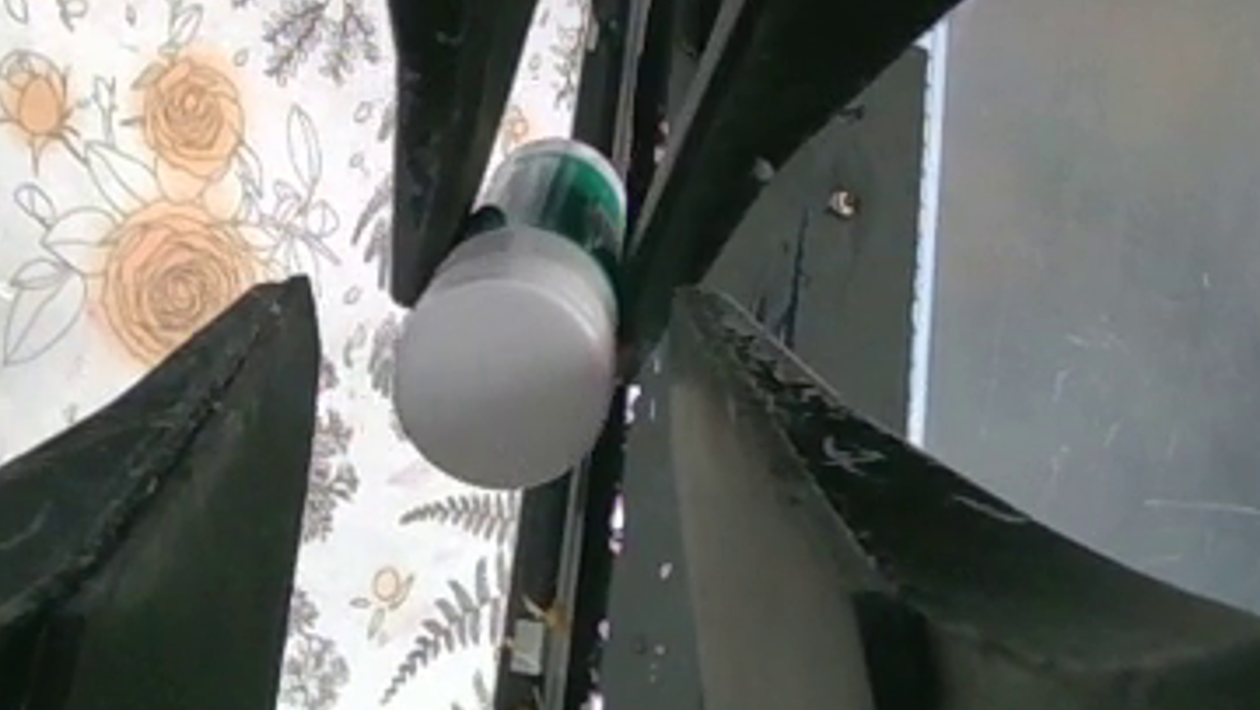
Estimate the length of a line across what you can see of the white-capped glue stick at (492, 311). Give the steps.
Actual size: about 1.9 cm
Endpoints: (416, 307), (618, 320)
Size in pixels = sqrt((618 - 416)^2 + (320 - 307)^2) = 202 px
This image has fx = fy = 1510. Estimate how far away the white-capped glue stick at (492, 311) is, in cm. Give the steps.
Distance from the camera = focal length * actual size / size in pixels = 1510 * 1.9 / 202 = 14.2 cm
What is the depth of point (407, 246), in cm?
16.3
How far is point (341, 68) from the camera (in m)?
0.391
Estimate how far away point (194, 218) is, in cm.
35.8
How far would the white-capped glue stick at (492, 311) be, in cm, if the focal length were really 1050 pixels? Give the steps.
Distance from the camera = focal length * actual size / size in pixels = 1050 * 1.9 / 202 = 9.9 cm
